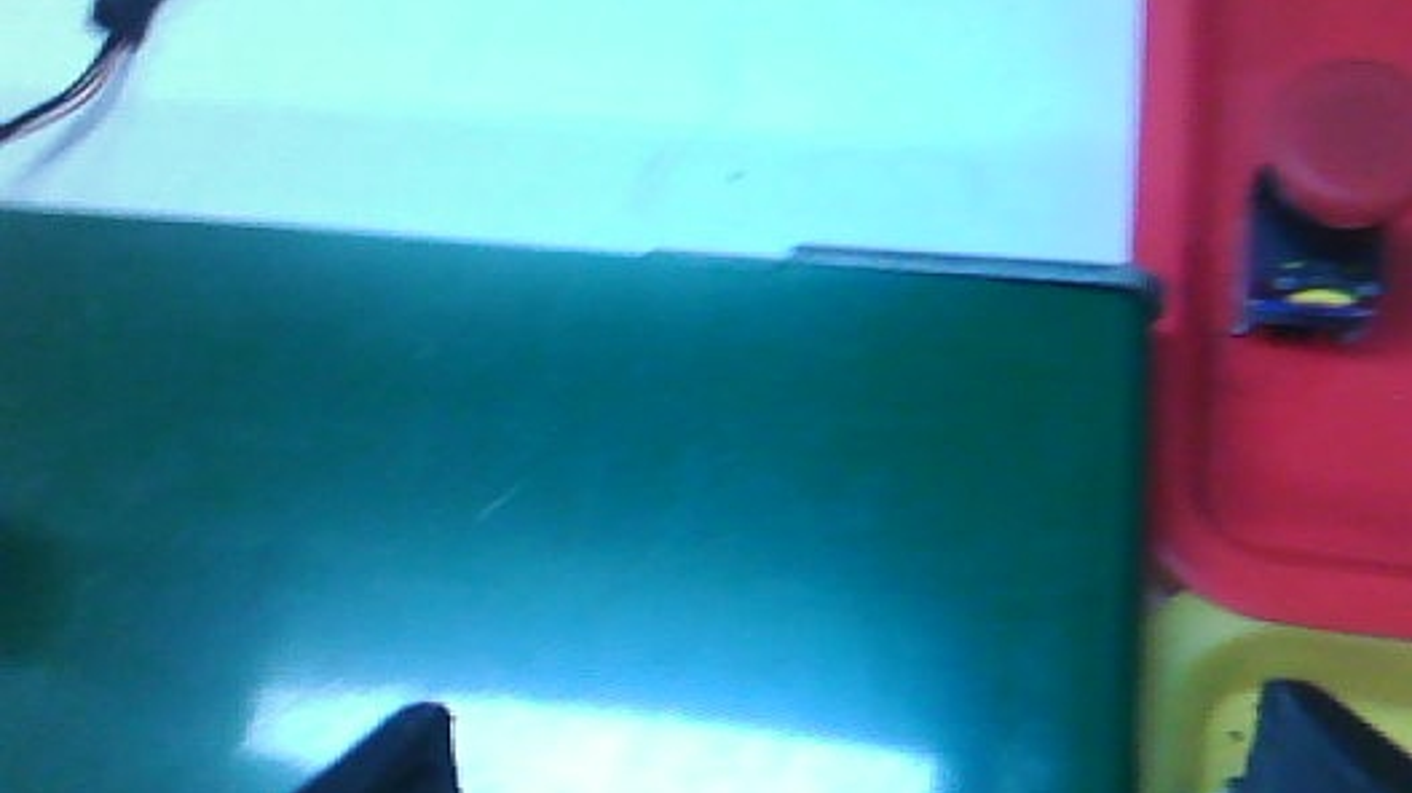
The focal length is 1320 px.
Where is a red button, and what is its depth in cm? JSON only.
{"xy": [1359, 137], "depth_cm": 28.0}
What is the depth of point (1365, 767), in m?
0.096
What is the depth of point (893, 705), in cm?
25.7
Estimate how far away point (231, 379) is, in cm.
29.4
